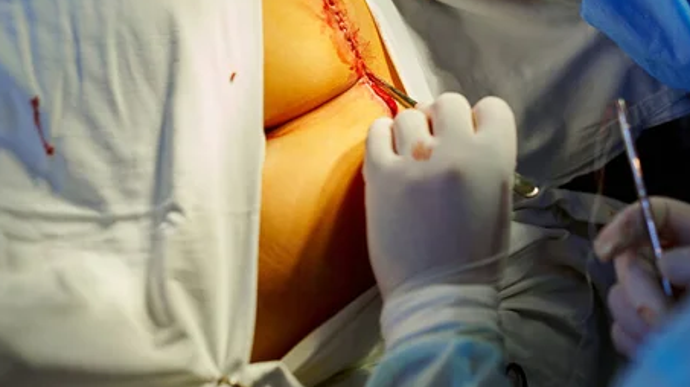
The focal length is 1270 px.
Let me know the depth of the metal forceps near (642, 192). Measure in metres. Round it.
0.76
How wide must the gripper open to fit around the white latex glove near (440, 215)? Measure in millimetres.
88
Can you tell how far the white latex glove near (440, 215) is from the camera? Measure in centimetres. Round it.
79
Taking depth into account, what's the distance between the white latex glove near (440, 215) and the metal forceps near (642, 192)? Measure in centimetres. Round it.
12
